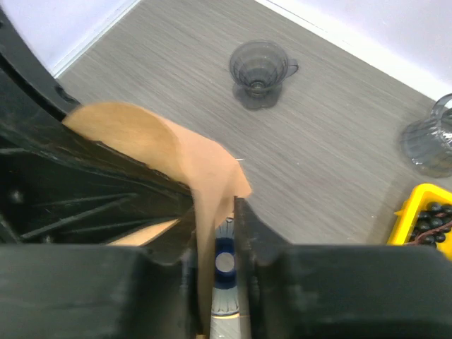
how much do we shift the wrist sideways to center the fingers on the cardboard filter holder at (168, 147)
Reply in plain English. -> Measured sideways from the fingers, the position of the cardboard filter holder at (168, 147) is 2.3cm left.
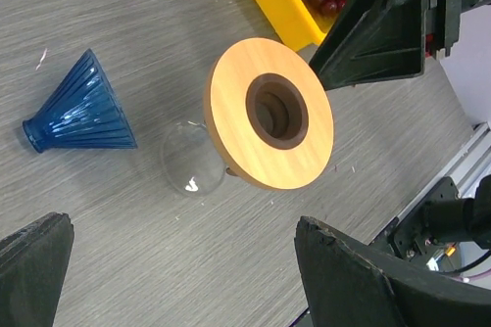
how much do we shift the wrist sideways to center the fingers on the yellow tray at (300, 28)
Reply in plain English. -> Measured sideways from the fingers, the position of the yellow tray at (300, 28) is 14.3cm right.
